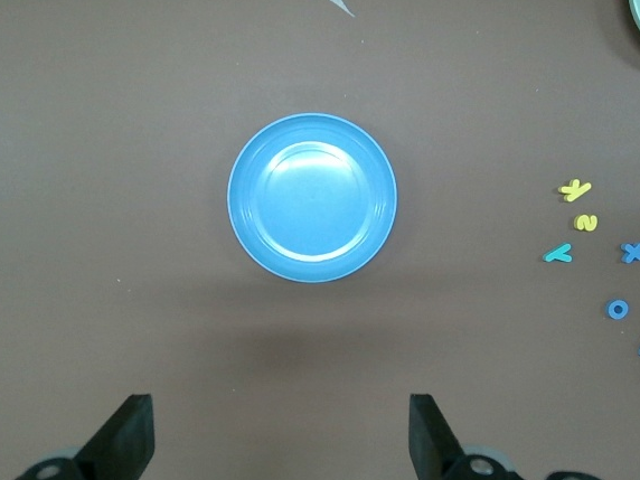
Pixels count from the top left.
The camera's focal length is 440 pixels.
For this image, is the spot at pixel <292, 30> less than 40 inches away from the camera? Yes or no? yes
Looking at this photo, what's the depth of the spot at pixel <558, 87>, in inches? The spot at pixel <558, 87> sits about 20.6 inches away.
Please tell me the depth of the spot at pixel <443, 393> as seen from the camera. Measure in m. I'd estimate 0.566 metres.
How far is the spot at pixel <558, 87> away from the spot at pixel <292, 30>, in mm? Just about 326 millimetres.
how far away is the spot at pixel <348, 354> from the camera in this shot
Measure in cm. I'd say 55.6 centimetres.
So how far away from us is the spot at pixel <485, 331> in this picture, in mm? 558 millimetres.
